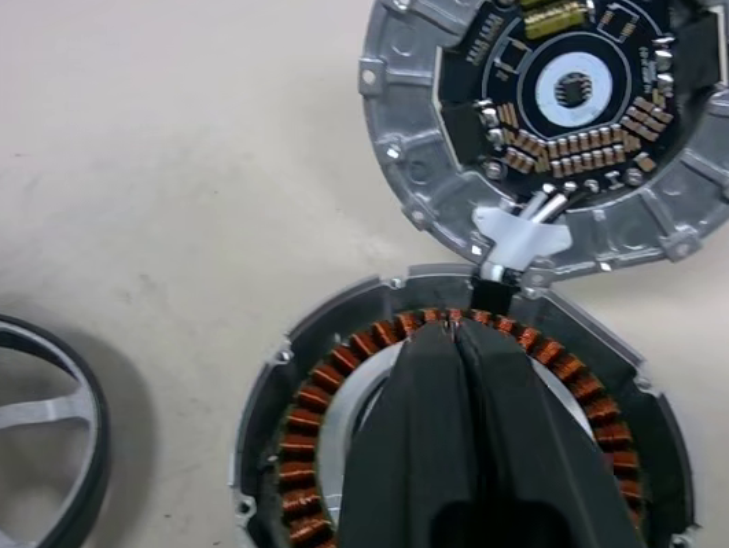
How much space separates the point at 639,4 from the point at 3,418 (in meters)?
0.170

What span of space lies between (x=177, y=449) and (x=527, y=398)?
0.108 metres

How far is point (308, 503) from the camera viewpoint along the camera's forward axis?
4.41 inches

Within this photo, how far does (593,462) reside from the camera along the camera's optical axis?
0.063m

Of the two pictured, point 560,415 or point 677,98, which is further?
point 677,98

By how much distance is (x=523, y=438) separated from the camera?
64mm

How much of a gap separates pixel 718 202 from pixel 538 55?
0.177 feet

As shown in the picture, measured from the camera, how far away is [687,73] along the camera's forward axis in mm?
113

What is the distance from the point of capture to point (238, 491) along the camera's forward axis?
0.355ft

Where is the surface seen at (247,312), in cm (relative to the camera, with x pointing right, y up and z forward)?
(-3.7, -1.2, 17.3)

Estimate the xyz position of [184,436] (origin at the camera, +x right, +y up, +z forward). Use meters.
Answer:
(-0.048, -0.044, 0.147)

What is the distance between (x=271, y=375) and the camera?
12.7cm

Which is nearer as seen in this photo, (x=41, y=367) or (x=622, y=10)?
(x=622, y=10)

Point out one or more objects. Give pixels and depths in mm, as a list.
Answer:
- motor housing (315, 423): 124 mm

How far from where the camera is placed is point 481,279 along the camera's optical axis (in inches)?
5.62

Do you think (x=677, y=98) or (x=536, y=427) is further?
(x=677, y=98)

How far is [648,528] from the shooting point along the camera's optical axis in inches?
4.14

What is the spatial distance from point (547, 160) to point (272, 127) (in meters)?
0.139
